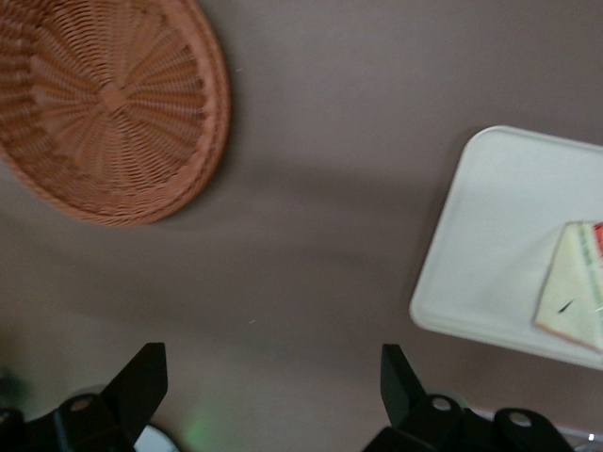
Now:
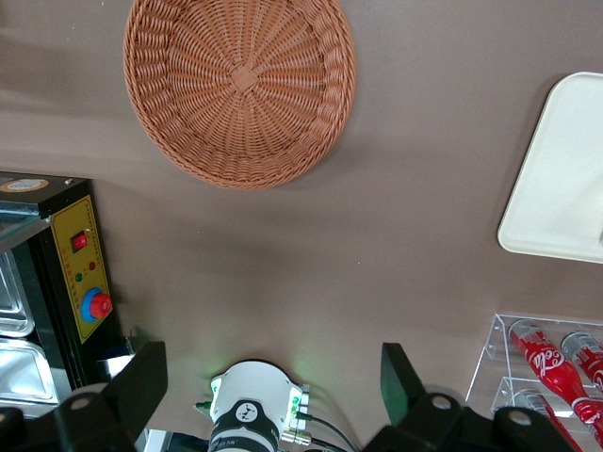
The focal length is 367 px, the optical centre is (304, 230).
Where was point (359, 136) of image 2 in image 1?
[248, 175]
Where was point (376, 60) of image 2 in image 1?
[265, 91]
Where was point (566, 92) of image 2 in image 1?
[485, 147]
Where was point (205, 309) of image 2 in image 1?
[82, 355]
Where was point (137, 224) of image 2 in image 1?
[3, 251]
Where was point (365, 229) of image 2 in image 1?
[258, 283]
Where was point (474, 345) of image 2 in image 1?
hidden
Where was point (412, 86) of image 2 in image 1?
[307, 123]
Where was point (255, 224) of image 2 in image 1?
[135, 265]
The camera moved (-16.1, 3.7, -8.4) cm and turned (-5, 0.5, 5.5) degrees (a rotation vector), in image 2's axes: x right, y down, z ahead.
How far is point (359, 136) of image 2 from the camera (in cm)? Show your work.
Match in image 1: (248, 175)
Lens distortion: small
With the camera's turn undone = (248, 175) rotated by (5, -0.5, -5.5) degrees = (237, 148)
Parallax in x = 237 − 359 = -122 px
Pixels from centre = 237 − 304 = -67 px
Depth = (focal length × move right − pixels from centre × move ahead) / parallax = (367 × (-16.1) − (-67) × (-8.4)) / (-122) = (-5908.7 − 562.8) / (-122) = -6471.5 / (-122) = 53.0 cm
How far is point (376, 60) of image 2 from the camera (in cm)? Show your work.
Match in image 1: (265, 91)
Lens distortion: small
With the camera's turn undone = (265, 91) rotated by (5, -0.5, -5.5) degrees = (245, 58)
Parallax in x = 245 − 376 = -131 px
Pixels from centre = 245 − 304 = -59 px
Depth = (focal length × move right − pixels from centre × move ahead) / parallax = (367 × (-16.1) − (-59) × (-8.4)) / (-131) = (-5908.7 − 495.6) / (-131) = -6404.3 / (-131) = 48.9 cm
